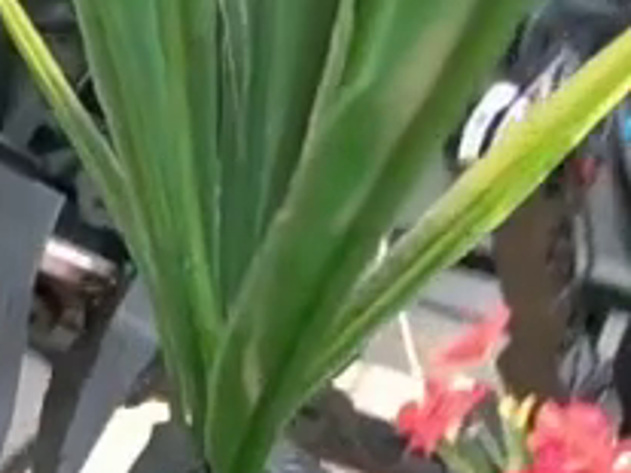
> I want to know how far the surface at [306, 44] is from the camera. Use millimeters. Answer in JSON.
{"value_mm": 90}
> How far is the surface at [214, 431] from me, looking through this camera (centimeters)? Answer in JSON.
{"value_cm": 9.6}
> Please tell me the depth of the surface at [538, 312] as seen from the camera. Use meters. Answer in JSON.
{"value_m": 0.642}
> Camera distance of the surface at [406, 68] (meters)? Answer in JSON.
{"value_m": 0.084}
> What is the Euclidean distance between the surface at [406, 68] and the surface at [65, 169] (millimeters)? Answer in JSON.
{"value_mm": 197}
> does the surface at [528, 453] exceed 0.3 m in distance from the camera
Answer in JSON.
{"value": true}
